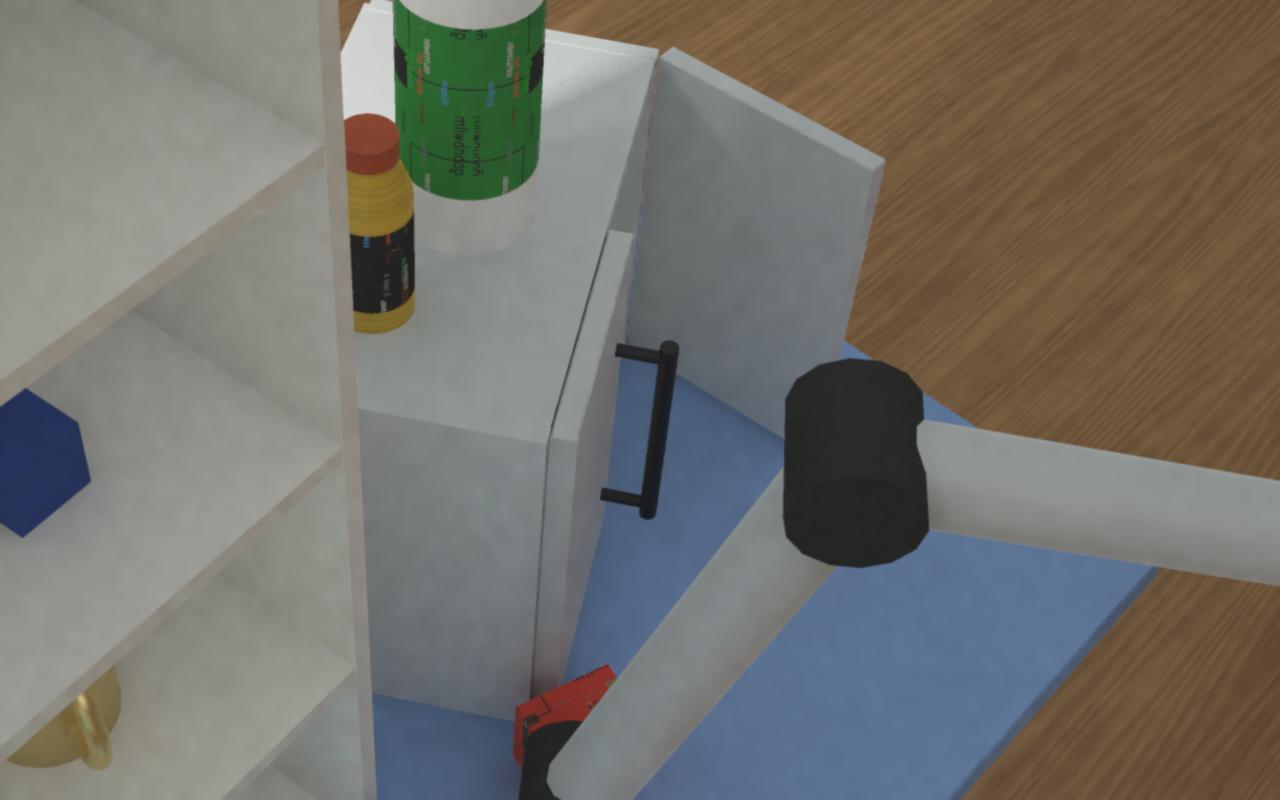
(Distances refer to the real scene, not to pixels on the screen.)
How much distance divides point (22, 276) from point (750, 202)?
61.3cm

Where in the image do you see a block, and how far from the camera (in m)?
(37, 461), 0.732 m

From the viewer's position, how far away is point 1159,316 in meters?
2.665

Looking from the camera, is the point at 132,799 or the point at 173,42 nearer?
the point at 173,42

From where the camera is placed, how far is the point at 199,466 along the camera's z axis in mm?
780

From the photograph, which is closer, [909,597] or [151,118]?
[151,118]

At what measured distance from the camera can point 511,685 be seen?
1.083 m

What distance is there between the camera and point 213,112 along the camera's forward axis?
26.54 inches

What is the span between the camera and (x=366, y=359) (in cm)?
94.7

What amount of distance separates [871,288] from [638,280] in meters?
1.426

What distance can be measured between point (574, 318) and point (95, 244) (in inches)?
15.08

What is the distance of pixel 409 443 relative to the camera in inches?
36.91

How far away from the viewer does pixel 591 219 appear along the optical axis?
1.030 m

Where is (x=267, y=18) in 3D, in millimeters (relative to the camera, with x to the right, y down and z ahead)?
(-128, -131, 643)

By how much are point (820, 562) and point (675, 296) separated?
0.510 metres

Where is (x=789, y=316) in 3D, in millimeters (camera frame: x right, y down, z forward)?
(96, -53, 1196)

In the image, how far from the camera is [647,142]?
118.0cm

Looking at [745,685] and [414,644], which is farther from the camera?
[745,685]
